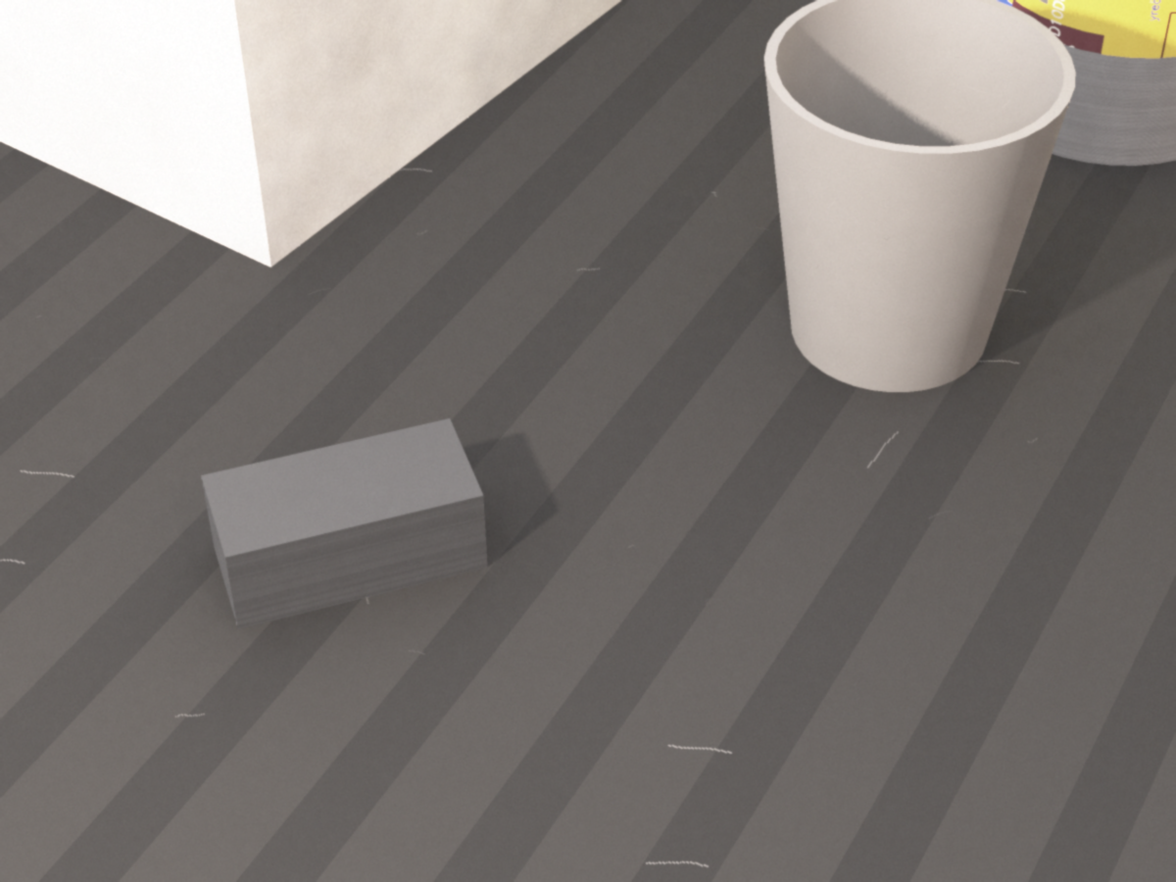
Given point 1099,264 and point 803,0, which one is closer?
point 1099,264

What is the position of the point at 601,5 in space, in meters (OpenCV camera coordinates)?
(0.005, -0.153, 0.737)

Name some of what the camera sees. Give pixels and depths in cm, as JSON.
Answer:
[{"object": "block", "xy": [345, 522], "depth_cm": 51.7}]

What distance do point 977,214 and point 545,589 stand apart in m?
0.147

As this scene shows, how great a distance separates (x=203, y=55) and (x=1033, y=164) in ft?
0.767

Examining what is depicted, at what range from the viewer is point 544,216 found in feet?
2.142

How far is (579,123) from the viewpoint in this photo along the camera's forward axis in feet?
2.264

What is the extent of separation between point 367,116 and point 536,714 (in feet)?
0.738

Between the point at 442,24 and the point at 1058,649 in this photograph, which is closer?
the point at 1058,649

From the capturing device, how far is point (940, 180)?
1.733 ft

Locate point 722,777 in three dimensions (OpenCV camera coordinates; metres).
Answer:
(0.032, 0.079, 0.491)

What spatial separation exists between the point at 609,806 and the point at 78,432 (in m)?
0.195

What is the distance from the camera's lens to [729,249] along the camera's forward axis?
2.099ft

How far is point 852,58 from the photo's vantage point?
58.7 cm

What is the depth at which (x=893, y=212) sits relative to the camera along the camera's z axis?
538 millimetres

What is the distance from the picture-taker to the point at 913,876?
0.470m

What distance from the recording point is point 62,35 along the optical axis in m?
0.631

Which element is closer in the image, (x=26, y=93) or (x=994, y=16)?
(x=994, y=16)
